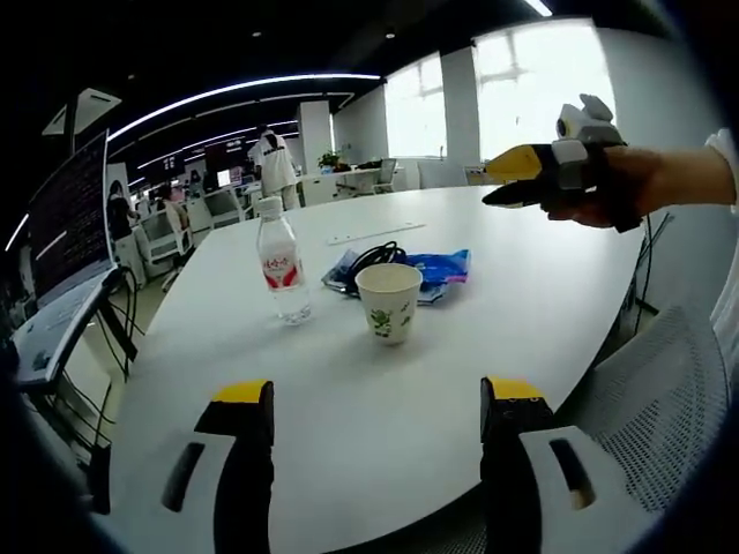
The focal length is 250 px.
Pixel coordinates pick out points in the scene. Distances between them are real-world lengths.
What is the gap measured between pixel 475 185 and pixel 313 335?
256.1 centimetres

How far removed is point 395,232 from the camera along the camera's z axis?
25.83 inches

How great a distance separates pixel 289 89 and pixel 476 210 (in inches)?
204.25

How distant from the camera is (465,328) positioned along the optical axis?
301 mm

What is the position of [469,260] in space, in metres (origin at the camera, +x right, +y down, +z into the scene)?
(0.152, -0.023, 0.379)

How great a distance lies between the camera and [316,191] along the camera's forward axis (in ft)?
10.375

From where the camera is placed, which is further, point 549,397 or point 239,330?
point 239,330

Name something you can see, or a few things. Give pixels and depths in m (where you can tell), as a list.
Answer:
- paper cup (388,302): 0.251 m
- black cable (372,256)
- white table (520,312): 0.316 m
- blue packet (439,270): 0.387 m
- water bottle (280,261)

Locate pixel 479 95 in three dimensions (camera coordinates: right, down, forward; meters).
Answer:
(1.299, -2.262, 2.250)

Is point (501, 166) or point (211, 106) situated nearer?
point (501, 166)

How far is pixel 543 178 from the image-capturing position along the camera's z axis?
161mm

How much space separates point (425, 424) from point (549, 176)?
0.245 m

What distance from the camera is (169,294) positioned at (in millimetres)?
426

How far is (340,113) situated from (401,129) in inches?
128.07

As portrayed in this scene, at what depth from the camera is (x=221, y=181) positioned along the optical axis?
8.752ft

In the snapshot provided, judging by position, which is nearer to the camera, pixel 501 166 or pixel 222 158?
pixel 501 166

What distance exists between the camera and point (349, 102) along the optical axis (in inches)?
211.45

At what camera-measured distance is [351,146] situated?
594.8 cm
